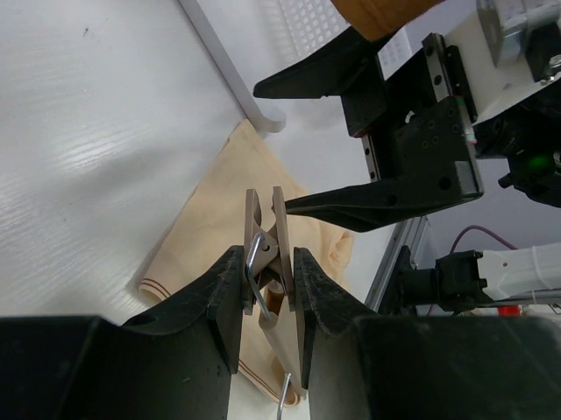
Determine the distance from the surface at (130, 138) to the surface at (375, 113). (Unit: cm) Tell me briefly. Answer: 18.3 cm
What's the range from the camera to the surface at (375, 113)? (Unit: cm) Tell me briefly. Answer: Looks like 24.9 cm.
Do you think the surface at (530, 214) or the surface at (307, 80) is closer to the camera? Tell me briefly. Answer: the surface at (307, 80)
